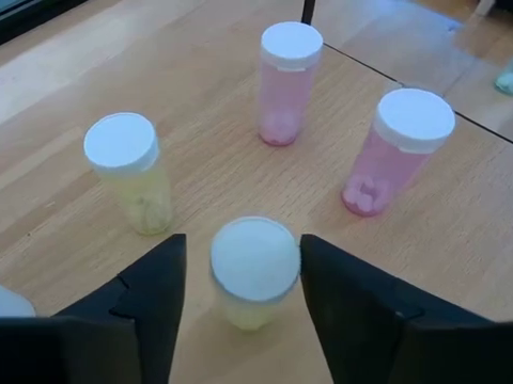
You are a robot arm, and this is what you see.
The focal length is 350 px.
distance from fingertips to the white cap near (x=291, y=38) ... 4.0 in.
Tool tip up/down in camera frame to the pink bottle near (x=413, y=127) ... Up.
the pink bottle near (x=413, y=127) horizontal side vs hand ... Right.
